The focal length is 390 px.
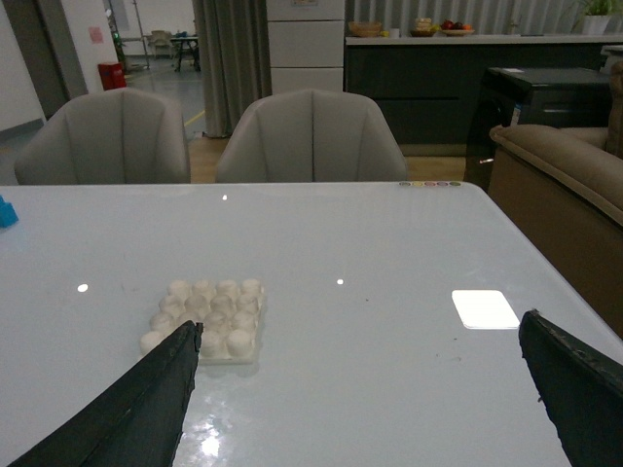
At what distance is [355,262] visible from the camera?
0.61 metres

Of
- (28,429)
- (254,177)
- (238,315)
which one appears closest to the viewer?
(28,429)

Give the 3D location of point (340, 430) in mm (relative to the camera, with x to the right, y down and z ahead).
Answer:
(26, 180, 361)

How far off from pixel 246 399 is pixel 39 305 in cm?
33.2

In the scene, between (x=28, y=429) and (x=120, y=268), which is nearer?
(x=28, y=429)

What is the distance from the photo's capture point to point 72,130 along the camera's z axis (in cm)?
108.8

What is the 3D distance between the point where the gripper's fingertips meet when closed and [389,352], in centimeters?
37.0

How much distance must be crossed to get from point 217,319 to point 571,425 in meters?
0.44

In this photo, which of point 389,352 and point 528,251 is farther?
point 528,251

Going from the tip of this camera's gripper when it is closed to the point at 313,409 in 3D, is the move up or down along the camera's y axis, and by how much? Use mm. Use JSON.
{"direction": "down", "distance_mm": 146}

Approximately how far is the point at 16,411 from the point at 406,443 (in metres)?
0.38

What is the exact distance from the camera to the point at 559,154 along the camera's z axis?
124.6cm

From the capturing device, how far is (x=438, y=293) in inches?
21.26

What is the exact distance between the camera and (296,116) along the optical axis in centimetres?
99.9

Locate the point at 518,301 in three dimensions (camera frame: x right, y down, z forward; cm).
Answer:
(28.1, 8.6, 52.4)

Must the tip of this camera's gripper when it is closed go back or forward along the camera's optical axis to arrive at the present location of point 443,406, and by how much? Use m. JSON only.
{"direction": "forward", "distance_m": 0.282}

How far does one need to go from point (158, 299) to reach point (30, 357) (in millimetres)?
151

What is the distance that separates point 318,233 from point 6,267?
1.659 ft

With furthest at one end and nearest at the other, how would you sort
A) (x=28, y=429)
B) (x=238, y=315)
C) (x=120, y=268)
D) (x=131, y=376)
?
(x=120, y=268) > (x=238, y=315) > (x=28, y=429) > (x=131, y=376)

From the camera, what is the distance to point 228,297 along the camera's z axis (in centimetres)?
52.2

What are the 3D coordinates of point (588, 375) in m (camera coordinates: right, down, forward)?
(0.055, 0.027, 0.076)

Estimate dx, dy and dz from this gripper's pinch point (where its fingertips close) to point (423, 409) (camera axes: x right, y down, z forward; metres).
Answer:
(0.102, 0.146, 0.279)

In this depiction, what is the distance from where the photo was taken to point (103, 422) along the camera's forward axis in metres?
0.07

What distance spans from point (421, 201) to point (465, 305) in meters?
0.33

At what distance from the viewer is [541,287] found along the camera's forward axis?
549 mm

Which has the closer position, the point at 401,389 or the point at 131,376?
the point at 131,376

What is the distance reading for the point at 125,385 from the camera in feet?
0.25
